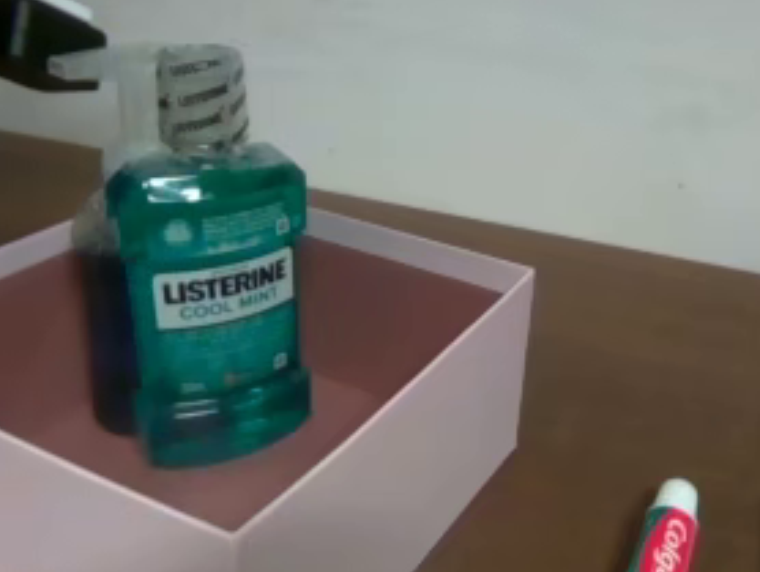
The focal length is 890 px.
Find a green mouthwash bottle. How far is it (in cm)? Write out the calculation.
Location: (206, 198)
Edges: (200, 46), (212, 459)
Size in pixels = √((212 − 200)² + (459 − 46)²) = 413 px
Actual size ≈ 16.8 cm
Depth = focal length × actual size / size in pixels = 890 × 16.8 / 413 = 36.2 cm
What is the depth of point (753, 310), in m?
0.56
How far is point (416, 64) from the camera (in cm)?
62.9
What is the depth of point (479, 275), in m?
0.38
